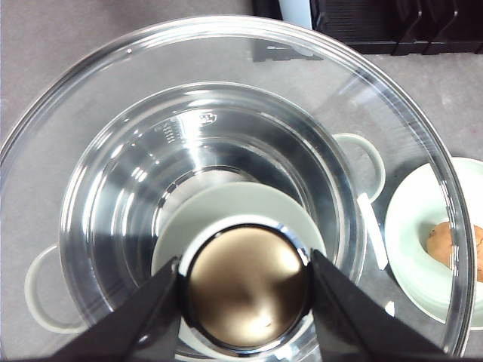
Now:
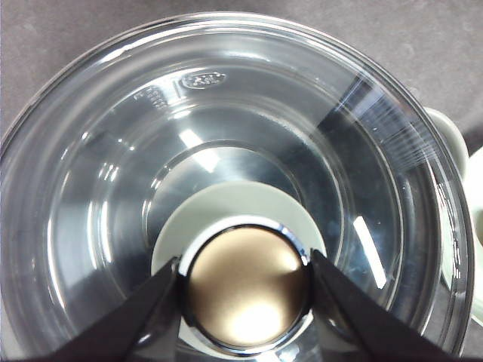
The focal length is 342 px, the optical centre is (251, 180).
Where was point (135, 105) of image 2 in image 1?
[154, 136]
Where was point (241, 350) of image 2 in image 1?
moved
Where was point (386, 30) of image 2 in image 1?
[335, 90]
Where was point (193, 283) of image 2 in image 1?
moved
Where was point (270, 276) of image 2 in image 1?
moved
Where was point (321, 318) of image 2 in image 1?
on the gripper
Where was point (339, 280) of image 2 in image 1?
on the gripper
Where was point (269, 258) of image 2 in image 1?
moved
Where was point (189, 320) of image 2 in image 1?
on the gripper
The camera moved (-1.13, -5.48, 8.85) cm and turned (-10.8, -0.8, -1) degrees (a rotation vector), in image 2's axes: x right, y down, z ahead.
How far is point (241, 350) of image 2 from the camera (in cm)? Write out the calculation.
Match in image 1: it moved, so can't triangulate
Estimated depth ≈ 8.9 cm
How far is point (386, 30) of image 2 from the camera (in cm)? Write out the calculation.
Match in image 1: (335, 90)
Lens distortion: small
With the camera's turn undone = (335, 90) rotated by (10.8, 0.8, 1) degrees = (349, 18)
Disparity in x = 349 - 386 = -37 px
Pixels from centre = 349 - 251 = 98 px
Depth = (focal length · move right - pixels from centre · move ahead) / disparity = (342 · (-1.13) - 98 · 8.85) / (-37) = (-386.46 - 867.3) / (-37) = -1253.76 / (-37) = 33.9 cm
